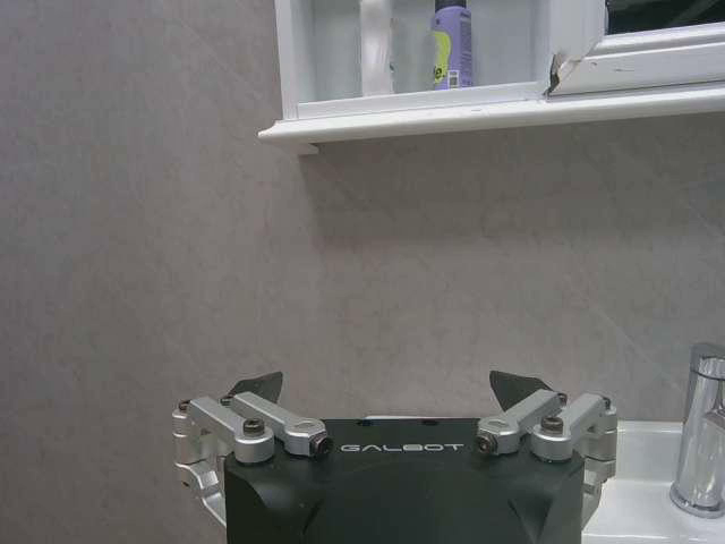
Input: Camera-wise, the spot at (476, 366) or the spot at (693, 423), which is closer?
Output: The spot at (693, 423)
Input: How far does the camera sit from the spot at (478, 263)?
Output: 0.563 metres
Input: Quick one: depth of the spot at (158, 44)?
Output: 0.591 metres
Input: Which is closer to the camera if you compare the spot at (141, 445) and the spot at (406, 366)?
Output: The spot at (406, 366)
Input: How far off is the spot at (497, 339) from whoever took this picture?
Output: 0.574 metres
